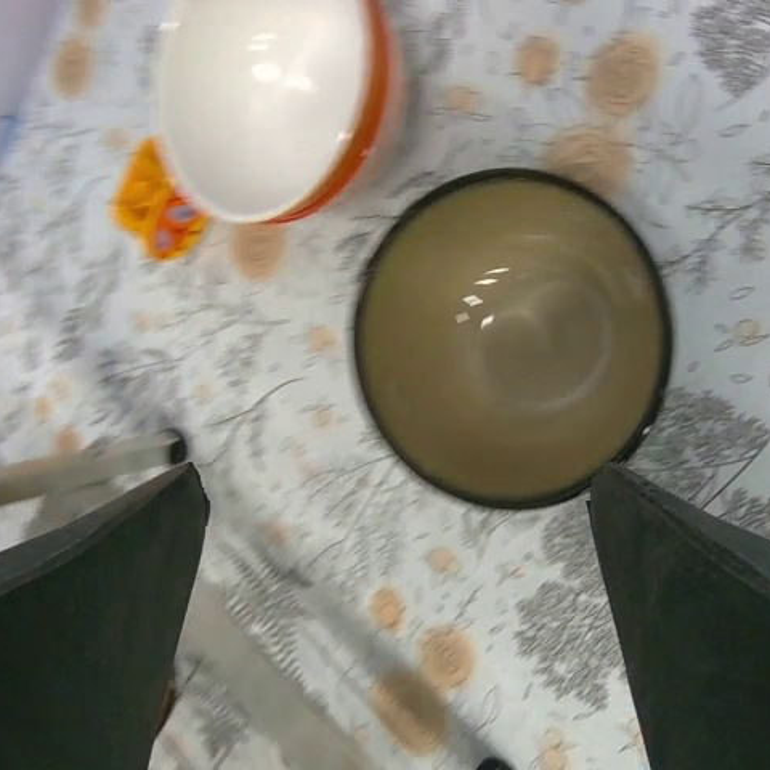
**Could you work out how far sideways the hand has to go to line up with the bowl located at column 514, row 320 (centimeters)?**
right: 4.9 cm

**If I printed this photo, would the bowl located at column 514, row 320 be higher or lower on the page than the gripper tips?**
higher

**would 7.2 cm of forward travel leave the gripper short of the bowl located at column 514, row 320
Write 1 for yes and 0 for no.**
1

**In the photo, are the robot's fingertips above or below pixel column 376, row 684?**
above

